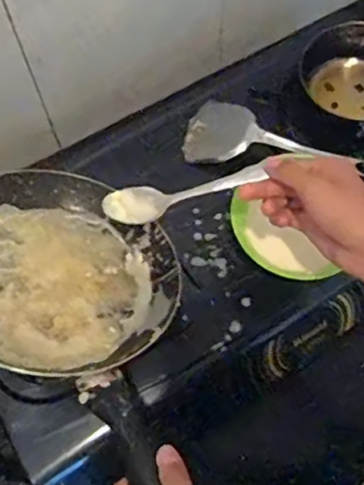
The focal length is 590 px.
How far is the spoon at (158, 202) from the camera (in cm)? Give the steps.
Edges: (103, 211), (267, 178)
Actual span across the view: about 15.5 cm
Span in the image = sqrt((267 - 103)^2 + (211 - 178)^2) = 167 px
Depth = focal length * actual span / span in the image = 590 * 15.5 / 167 = 54.8 cm
